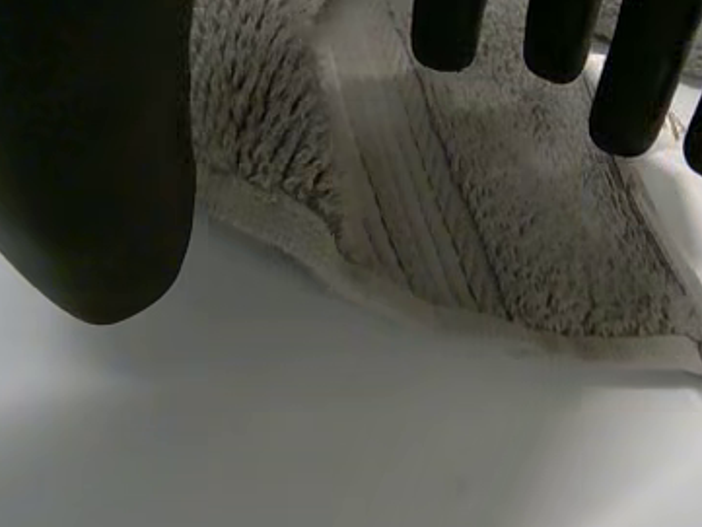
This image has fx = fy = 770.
Measure the straight-line distance from the surface at (656, 457) to the surface at (597, 298).
=> 3.6 centimeters
Is the surface at (67, 426) or is the surface at (310, 179) the farther one from the camera?
=> the surface at (310, 179)
Is the surface at (74, 417) further away from the camera than the surface at (349, 201)? Return a boolean.
=> false
Guess how far the surface at (656, 457) is from the lens.
=> 14.0 centimeters
